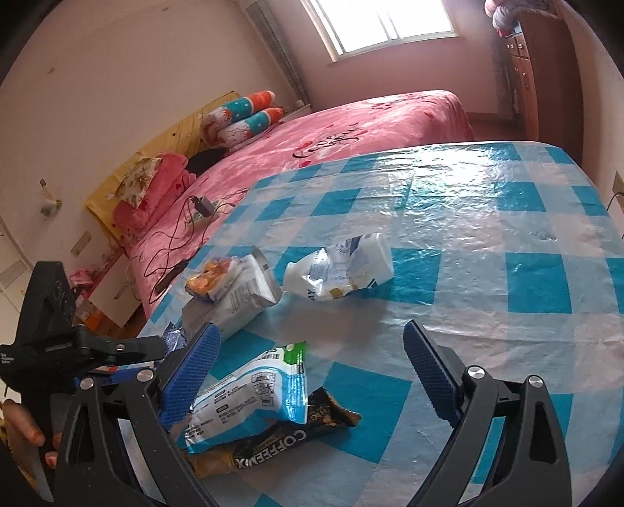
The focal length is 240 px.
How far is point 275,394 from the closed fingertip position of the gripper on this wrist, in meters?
0.047

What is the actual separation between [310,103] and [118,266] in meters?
2.740

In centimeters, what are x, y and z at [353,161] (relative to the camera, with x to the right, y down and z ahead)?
(6.7, -16.6, 38.5)

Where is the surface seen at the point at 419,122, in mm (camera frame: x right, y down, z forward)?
(382, -491, 713)

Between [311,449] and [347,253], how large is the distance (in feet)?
0.504

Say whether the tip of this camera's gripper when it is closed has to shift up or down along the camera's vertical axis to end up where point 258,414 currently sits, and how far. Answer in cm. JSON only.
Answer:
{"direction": "down", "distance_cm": 5.6}

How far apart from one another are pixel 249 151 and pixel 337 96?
1570 millimetres

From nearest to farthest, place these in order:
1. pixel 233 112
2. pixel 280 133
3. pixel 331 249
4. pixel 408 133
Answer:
pixel 331 249, pixel 408 133, pixel 280 133, pixel 233 112

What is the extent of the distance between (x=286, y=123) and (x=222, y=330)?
2195 mm

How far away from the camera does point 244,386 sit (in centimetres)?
12.4

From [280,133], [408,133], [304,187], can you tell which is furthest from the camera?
[280,133]

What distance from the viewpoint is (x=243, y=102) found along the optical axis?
172.3 centimetres

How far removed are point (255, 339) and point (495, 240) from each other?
0.228 metres

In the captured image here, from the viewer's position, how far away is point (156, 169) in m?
1.336

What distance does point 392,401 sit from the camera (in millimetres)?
120

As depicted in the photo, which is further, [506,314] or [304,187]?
[304,187]

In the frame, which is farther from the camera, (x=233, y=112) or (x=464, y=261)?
(x=233, y=112)

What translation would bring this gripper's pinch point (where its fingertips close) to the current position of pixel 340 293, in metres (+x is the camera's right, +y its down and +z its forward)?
(0.018, -0.010, 0.050)

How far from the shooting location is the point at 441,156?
287 millimetres

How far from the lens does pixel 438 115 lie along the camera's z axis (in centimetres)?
78.5

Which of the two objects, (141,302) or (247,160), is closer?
(247,160)

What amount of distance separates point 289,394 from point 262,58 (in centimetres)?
335.7

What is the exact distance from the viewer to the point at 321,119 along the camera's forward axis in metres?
1.360

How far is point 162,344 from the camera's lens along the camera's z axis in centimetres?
14.6

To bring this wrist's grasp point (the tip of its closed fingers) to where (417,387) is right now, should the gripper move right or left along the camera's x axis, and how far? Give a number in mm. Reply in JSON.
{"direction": "right", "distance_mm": 61}

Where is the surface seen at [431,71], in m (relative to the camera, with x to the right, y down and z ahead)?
(1.092, -1.739, 1.526)

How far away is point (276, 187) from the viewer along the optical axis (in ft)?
1.458
